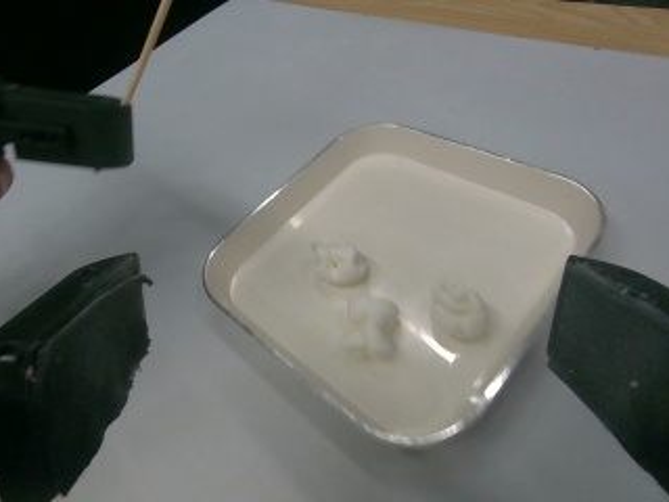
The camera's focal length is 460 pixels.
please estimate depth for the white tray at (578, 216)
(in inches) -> 8.5 inches
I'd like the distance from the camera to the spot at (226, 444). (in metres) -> 0.190 metres
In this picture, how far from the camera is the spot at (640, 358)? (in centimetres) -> 7.4 centimetres
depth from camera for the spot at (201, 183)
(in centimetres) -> 31.1 centimetres
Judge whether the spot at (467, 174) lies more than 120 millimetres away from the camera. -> Yes
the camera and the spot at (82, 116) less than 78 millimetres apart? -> No
